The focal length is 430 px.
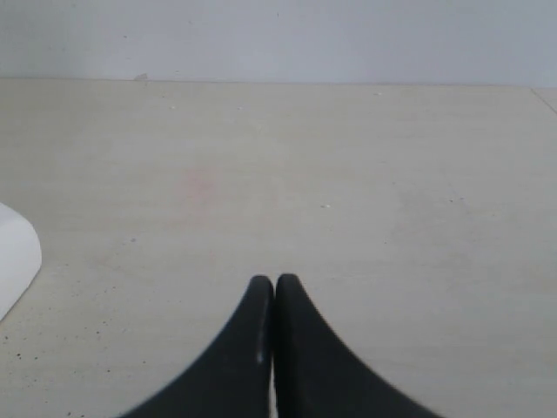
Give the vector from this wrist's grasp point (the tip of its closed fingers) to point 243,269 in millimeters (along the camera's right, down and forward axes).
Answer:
(-28, 33, 231)

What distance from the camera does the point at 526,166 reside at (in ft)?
1.589

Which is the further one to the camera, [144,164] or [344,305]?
[144,164]

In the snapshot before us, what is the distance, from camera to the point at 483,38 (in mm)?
618

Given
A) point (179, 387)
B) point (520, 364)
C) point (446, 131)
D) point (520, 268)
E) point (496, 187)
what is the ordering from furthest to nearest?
point (446, 131)
point (496, 187)
point (520, 268)
point (520, 364)
point (179, 387)

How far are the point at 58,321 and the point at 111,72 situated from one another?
0.466m

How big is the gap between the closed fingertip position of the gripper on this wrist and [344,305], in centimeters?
21.4

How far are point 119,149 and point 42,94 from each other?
226 millimetres

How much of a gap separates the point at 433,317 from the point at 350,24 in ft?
1.454

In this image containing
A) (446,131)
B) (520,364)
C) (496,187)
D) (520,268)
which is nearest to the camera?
(520,364)

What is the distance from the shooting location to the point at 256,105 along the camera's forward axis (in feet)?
2.028

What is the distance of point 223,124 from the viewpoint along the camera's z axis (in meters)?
0.569

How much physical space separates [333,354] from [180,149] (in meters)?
0.462

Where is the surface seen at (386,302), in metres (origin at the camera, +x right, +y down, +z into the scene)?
(0.082, 0.084, 0.324)

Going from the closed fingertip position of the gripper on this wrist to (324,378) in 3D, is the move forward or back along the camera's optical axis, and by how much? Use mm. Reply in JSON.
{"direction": "back", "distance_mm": 50}

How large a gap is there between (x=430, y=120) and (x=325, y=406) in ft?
1.873

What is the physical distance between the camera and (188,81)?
676 millimetres

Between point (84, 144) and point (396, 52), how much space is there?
0.447 meters

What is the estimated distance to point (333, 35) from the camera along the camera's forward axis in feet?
2.040

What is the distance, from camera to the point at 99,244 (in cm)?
37.5

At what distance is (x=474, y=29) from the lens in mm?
610

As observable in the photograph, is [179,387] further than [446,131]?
No

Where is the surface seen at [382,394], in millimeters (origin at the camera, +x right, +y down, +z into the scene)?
(16, 31, 65)

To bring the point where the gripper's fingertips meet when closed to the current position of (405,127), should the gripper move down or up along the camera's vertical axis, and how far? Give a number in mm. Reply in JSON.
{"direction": "up", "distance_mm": 114}

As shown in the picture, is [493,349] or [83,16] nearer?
[493,349]

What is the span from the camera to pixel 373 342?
0.294m

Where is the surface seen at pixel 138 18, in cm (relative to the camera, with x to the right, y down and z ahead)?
(-19.8, -24.6, 61.8)
